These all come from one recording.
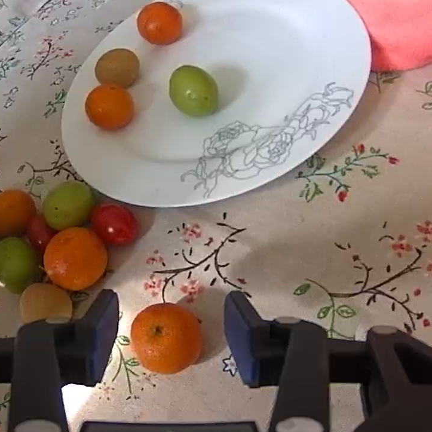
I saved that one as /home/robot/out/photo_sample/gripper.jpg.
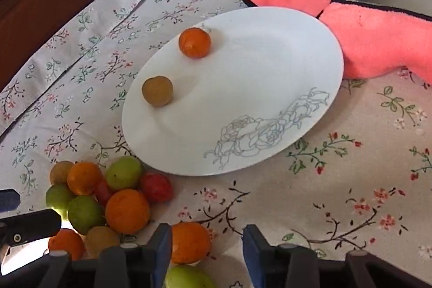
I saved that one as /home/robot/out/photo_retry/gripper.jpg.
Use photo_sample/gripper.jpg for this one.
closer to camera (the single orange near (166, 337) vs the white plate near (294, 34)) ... The single orange.
